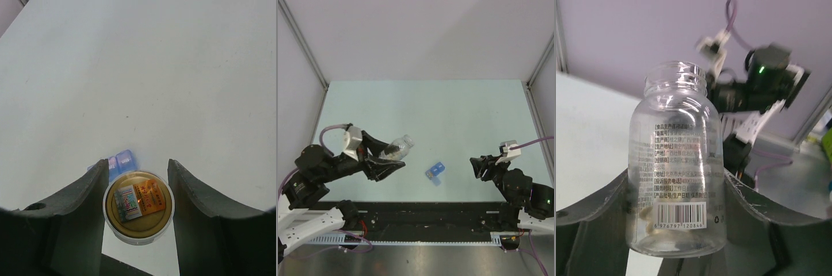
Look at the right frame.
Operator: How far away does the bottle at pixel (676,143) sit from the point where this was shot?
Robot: 4.1in
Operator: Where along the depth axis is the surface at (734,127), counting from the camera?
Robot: 35.0in
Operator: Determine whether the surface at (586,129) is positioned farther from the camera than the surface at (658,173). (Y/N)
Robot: Y
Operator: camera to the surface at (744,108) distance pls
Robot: 16.8in
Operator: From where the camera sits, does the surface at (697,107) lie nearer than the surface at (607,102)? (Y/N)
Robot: Y
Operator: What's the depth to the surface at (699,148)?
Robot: 4.2in
